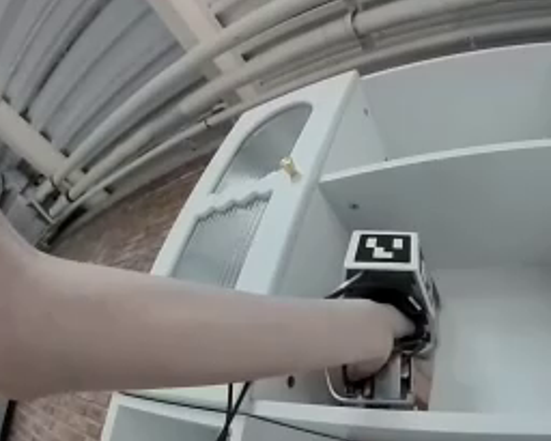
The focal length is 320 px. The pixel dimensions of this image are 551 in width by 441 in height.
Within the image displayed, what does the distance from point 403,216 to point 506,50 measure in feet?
1.230

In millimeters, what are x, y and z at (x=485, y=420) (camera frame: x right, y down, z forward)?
(136, 131, 157)

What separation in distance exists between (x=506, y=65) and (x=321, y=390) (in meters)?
0.631

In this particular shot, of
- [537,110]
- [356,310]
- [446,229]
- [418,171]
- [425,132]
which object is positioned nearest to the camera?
[356,310]

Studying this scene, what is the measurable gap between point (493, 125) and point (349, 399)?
0.611m

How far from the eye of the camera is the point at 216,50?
1416 millimetres

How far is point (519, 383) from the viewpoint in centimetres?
31.9

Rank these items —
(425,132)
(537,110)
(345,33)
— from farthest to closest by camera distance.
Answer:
(345,33), (425,132), (537,110)

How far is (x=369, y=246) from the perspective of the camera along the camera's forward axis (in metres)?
0.295

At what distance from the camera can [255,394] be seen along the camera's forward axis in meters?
0.297

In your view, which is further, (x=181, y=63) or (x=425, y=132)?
(x=181, y=63)

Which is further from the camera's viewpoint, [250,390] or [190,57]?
[190,57]

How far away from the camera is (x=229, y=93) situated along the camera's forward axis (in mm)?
1580

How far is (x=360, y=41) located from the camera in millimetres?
1204

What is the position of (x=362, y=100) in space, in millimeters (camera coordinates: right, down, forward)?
(160, -248, 662)

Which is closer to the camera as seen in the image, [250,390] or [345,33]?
[250,390]

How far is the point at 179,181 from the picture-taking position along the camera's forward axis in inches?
74.54

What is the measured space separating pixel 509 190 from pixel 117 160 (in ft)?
7.274

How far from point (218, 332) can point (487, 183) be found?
36.0cm

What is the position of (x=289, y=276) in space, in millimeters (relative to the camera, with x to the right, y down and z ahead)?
(15, 64, 386)

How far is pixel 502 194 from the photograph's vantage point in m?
0.363

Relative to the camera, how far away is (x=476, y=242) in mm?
436

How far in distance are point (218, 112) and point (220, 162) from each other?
43.08 inches
